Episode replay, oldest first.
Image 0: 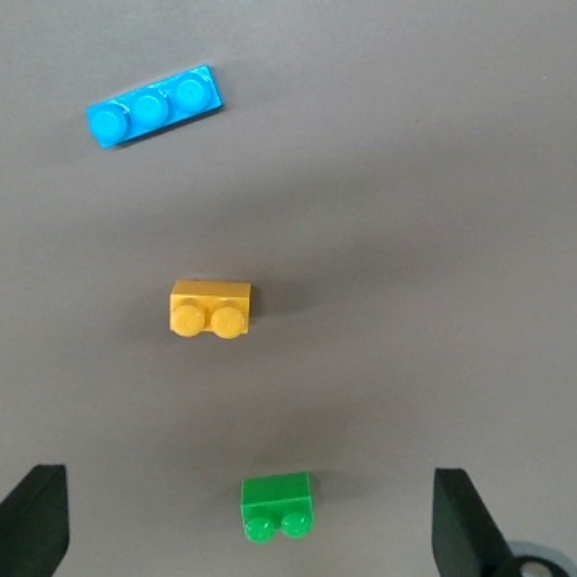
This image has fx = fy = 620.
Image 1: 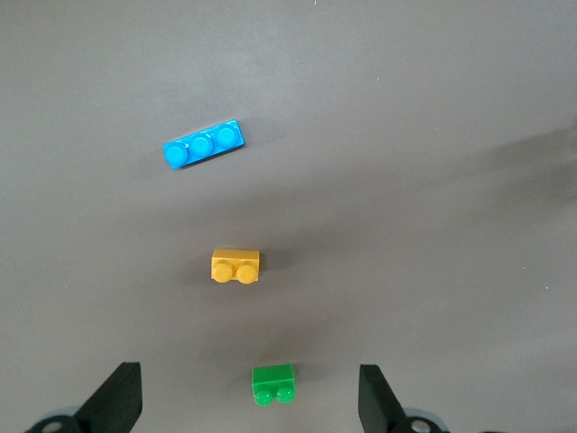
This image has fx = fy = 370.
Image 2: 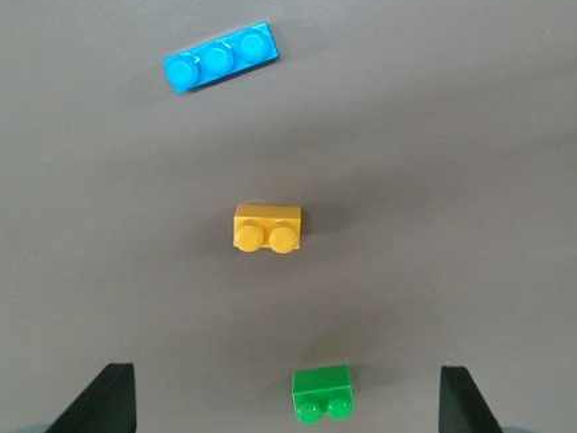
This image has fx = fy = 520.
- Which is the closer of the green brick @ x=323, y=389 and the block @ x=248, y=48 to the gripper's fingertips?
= block
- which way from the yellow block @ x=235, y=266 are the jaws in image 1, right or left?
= right
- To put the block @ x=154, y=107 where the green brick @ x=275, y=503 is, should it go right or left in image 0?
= right
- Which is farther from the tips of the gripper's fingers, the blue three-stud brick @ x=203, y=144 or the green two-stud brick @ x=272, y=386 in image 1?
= green two-stud brick
